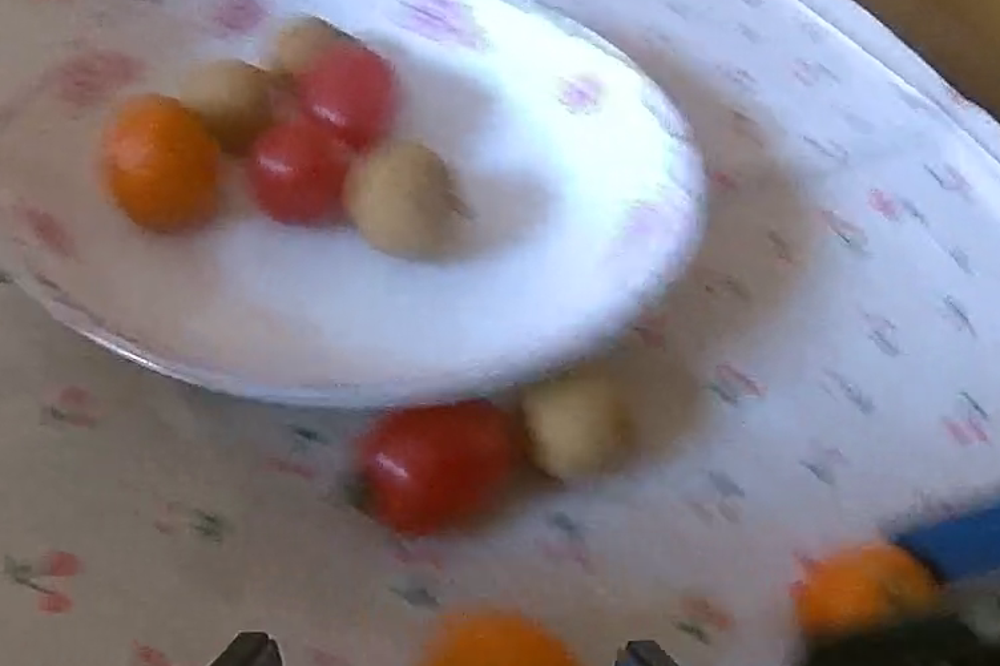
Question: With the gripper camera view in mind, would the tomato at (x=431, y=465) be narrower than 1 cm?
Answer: no

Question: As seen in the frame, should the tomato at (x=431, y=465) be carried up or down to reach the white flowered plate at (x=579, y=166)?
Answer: up

